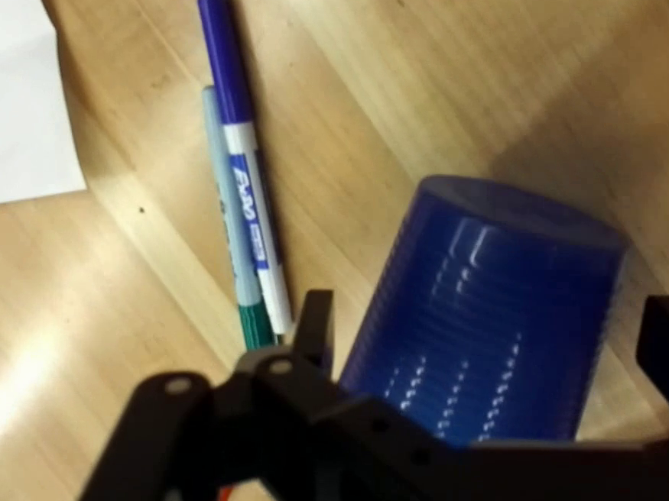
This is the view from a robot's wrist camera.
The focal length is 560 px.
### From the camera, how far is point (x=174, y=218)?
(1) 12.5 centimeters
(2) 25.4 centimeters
2

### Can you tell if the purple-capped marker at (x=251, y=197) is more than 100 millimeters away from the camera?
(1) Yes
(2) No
1

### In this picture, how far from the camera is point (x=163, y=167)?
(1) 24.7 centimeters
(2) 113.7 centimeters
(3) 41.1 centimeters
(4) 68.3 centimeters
1

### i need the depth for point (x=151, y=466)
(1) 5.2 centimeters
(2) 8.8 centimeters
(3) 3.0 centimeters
2

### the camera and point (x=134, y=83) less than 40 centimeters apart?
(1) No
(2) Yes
2

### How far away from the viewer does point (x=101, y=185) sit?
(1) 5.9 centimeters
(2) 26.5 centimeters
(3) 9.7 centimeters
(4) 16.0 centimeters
2

